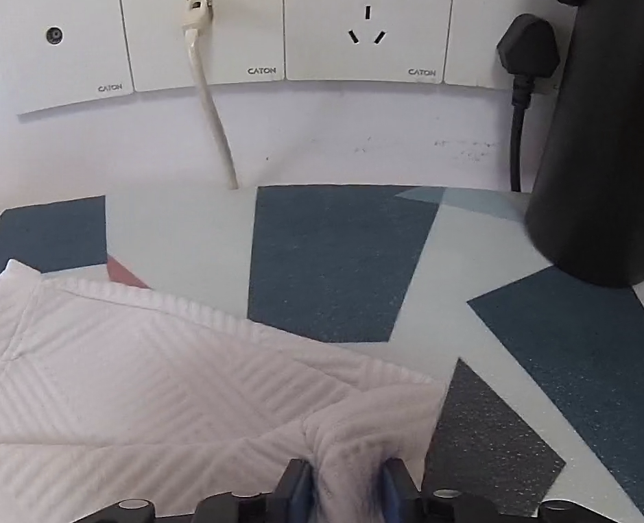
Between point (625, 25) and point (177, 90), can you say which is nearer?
point (625, 25)

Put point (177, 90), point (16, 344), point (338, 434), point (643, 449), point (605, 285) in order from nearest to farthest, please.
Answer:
1. point (338, 434)
2. point (643, 449)
3. point (16, 344)
4. point (605, 285)
5. point (177, 90)

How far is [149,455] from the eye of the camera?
148 millimetres

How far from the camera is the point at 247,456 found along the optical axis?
0.485ft

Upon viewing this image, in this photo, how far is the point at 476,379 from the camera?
0.655ft

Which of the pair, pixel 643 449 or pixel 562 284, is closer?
pixel 643 449

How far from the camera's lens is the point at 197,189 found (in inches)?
12.11

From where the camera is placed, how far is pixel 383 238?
268 millimetres

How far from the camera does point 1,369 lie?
19.7 centimetres

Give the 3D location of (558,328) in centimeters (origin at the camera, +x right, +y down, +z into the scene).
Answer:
(11.1, 2.9, 22.1)

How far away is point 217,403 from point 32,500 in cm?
8.1

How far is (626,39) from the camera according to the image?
177 millimetres

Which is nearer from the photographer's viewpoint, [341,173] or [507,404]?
[507,404]

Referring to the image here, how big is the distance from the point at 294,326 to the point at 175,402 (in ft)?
0.20

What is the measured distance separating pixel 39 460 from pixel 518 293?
0.737 feet

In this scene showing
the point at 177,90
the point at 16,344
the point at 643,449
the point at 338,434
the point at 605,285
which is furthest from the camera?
the point at 177,90

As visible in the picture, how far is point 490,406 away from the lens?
189mm

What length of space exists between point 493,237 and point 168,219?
0.596 ft

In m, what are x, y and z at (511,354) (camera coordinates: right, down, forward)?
(0.082, 0.039, 0.209)

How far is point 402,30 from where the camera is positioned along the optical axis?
25.5 centimetres

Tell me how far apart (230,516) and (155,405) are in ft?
0.37

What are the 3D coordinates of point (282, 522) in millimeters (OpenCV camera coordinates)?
(-8, 49, 87)

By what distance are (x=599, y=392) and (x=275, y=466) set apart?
14.3cm
